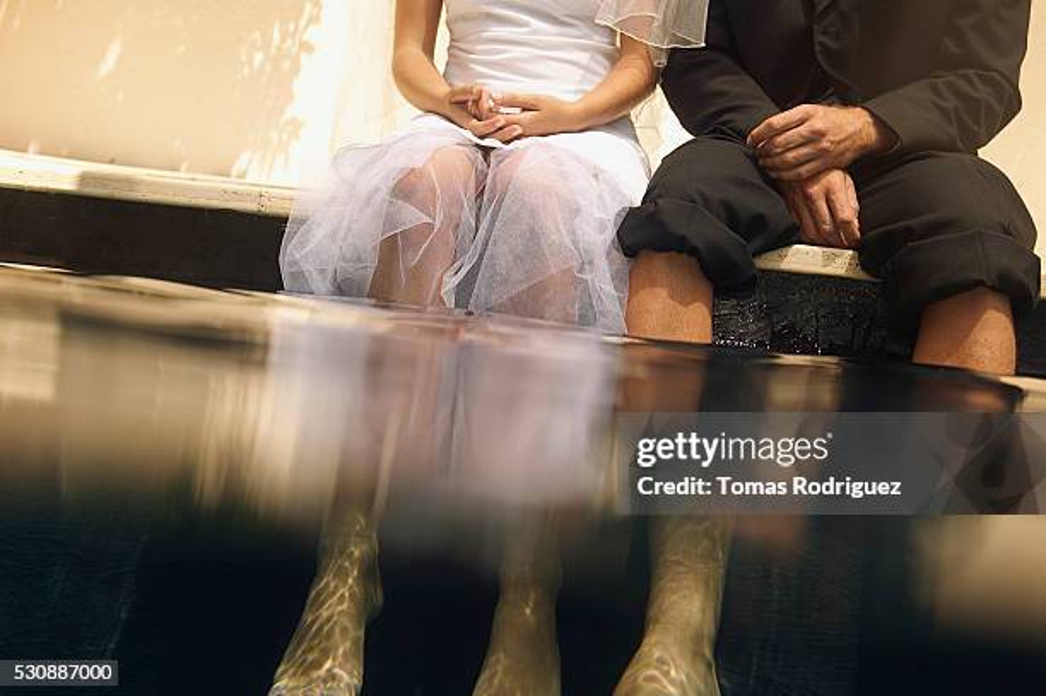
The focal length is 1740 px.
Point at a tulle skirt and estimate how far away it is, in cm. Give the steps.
Pixel: (475, 224)
Endpoints: (287, 228), (640, 200)
Apparent span = sqrt((640 - 287)**2 + (228 - 200)**2) = 354 px
True span ~ 44.4 cm
Distance from the camera = focal length * true span / apparent span = 1740 * 44.4 / 354 = 218.2 cm
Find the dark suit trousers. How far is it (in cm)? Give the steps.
Pixel: (899, 223)
Endpoints: (633, 209), (1033, 243)
Apparent span = sqrt((1033 - 633)**2 + (243 - 209)**2) = 401 px
True span ~ 46.5 cm
Distance from the camera = focal length * true span / apparent span = 1740 * 46.5 / 401 = 201.8 cm
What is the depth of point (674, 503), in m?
1.163
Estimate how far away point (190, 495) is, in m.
1.145
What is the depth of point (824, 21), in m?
2.217
